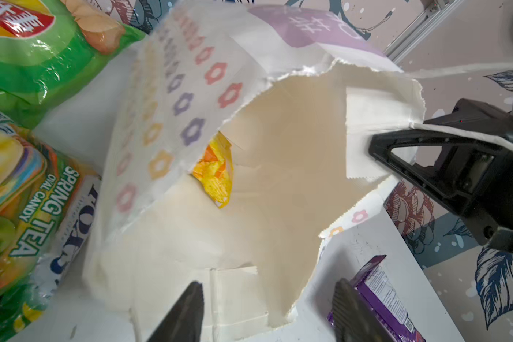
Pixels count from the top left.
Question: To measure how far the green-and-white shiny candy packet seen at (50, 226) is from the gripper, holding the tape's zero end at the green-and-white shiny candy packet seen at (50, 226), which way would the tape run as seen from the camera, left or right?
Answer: Right.

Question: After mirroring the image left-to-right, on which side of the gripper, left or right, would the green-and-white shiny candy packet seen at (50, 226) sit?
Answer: Right.

